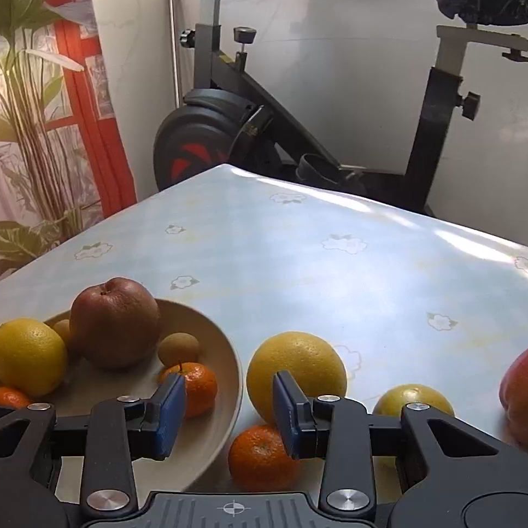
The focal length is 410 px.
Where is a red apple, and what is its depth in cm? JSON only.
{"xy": [115, 316], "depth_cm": 26.4}
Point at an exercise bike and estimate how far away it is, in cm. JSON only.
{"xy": [230, 121], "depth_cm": 96.3}
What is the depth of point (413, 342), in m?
0.28
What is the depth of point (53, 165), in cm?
76.4
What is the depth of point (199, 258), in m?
0.42
